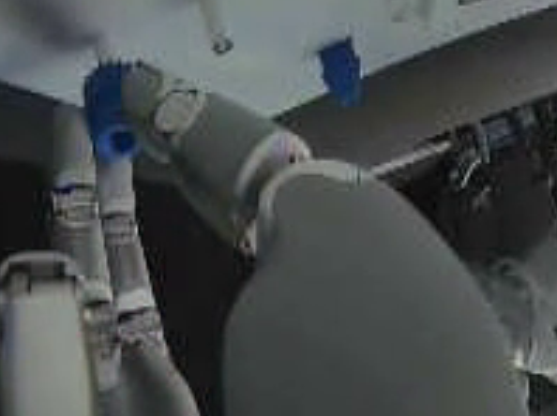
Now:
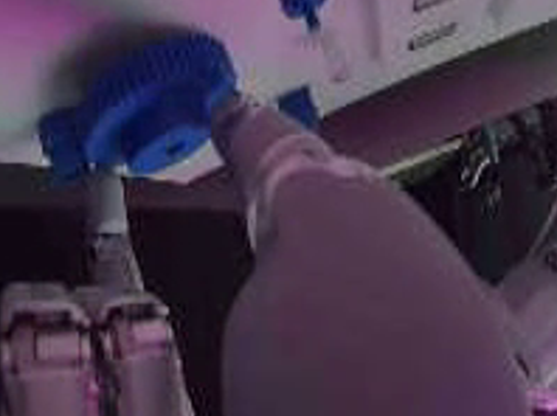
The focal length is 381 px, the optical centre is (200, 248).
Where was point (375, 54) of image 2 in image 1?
[424, 7]
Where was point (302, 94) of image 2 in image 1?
[345, 45]
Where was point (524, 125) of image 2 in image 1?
[520, 124]
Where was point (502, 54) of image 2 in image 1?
[525, 32]
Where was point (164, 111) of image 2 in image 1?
moved
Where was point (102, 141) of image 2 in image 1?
moved
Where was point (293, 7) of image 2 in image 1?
out of view
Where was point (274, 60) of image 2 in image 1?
out of view
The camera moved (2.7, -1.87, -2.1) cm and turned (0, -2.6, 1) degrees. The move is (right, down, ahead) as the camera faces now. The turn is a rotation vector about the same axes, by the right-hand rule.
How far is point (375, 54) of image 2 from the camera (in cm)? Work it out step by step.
Same point in image 1: (424, 7)
Lens distortion: too large to triangulate
Depth ≈ 17.4 cm
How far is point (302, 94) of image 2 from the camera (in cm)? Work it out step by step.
Same point in image 1: (345, 45)
Lens distortion: too large to triangulate
Depth ≈ 19.5 cm
